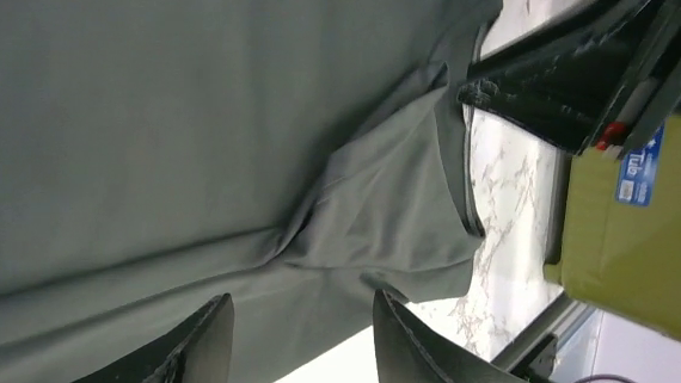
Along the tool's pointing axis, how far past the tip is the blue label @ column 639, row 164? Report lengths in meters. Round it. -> About 0.24 meters
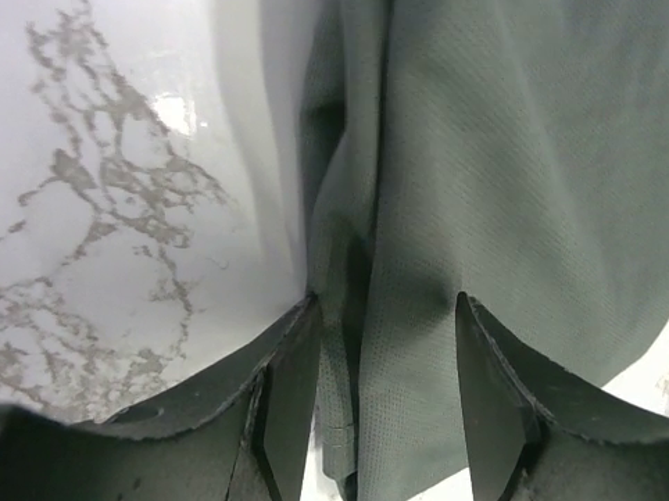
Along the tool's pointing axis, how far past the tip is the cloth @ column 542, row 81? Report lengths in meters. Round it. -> About 0.06 meters
